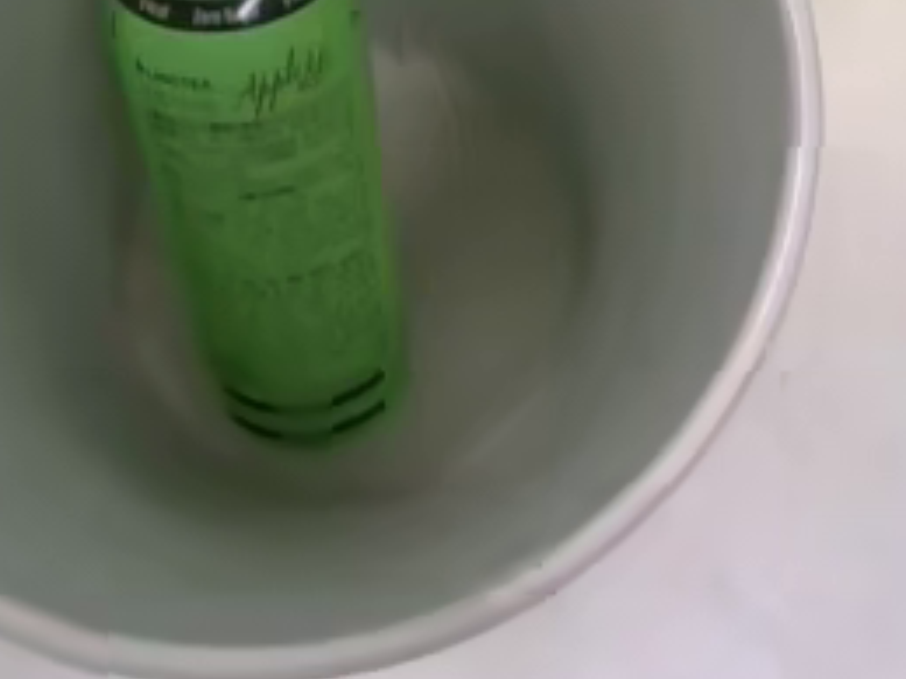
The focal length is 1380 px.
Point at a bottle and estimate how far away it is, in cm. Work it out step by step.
Location: (236, 33)
Opposite edges: (136, 133), (370, 74)
Apparent span = sqrt((370 - 136)**2 + (133 - 74)**2) = 241 px
Actual span ~ 6.1 cm
Depth = focal length * actual span / apparent span = 1380 * 6.1 / 241 = 34.9 cm
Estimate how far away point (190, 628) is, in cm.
24.2
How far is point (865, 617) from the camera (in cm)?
44.6
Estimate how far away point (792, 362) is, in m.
0.466
